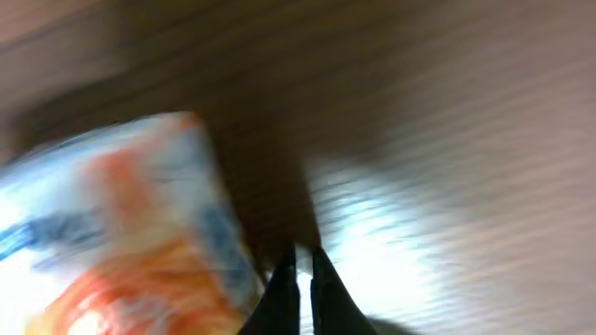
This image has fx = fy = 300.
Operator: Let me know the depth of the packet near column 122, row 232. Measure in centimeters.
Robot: 7.9 centimeters
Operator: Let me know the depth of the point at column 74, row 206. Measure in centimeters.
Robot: 7.6 centimeters
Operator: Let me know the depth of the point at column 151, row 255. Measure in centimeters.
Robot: 8.1 centimeters
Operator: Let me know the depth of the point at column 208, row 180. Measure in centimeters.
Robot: 8.1 centimeters
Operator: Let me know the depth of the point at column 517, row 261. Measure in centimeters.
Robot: 10.1 centimeters
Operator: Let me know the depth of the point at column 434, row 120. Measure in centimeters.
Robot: 8.2 centimeters
